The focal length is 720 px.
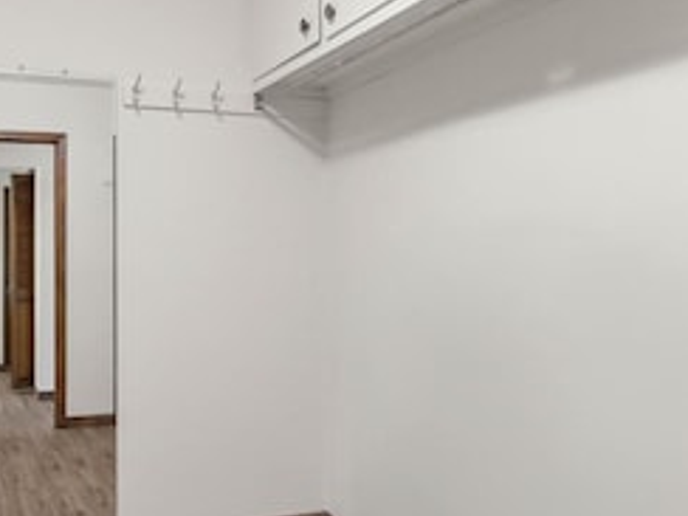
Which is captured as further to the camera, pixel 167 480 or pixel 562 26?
pixel 167 480

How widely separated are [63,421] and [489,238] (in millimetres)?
2133

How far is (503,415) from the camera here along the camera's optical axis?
7.29 ft

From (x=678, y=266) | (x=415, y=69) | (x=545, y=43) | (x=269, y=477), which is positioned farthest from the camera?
(x=269, y=477)

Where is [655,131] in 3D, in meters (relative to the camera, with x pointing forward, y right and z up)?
(1.78, 0.70, 0.29)

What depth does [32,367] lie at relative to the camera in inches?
126

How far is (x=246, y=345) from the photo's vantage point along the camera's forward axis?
307 cm

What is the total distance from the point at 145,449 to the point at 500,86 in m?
1.89

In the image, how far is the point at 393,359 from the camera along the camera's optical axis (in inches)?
109

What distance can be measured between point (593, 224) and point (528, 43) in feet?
1.84

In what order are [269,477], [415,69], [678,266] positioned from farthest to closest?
[269,477] > [415,69] > [678,266]

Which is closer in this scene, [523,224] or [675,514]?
[675,514]

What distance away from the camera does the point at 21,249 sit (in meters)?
3.03

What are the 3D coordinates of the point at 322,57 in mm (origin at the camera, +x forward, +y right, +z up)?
(2508, -91, 688)

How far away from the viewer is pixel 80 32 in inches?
108

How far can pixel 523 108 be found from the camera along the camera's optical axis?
2.15 m

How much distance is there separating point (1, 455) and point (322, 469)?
147cm

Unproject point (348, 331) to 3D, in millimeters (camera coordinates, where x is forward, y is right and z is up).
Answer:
(3051, -5, -307)

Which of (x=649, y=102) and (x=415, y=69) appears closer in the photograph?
(x=649, y=102)

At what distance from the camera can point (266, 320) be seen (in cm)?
311

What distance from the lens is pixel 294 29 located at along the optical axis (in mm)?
2641

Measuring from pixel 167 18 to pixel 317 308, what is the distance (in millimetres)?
1385

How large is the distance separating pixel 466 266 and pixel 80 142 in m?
1.68
